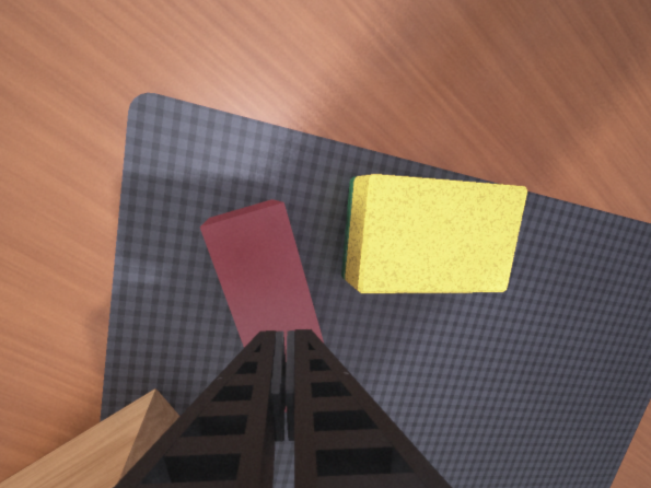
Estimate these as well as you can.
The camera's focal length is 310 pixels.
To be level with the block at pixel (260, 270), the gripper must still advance 2.1 inches.
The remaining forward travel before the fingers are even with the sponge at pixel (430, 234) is 3.4 inches.
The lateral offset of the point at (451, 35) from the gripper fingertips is 3.7 inches right.
